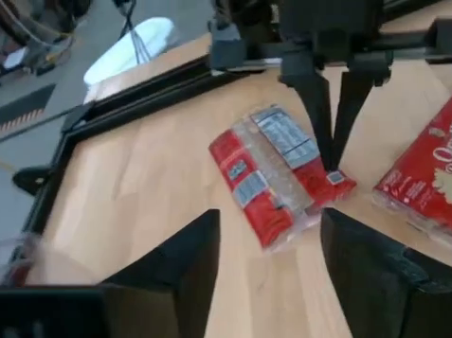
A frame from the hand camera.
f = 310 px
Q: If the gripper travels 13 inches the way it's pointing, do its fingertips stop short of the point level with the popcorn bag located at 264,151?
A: no
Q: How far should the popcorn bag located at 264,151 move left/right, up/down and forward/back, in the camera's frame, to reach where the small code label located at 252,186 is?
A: 0.6 inches left, 1.5 inches down, 0.8 inches back
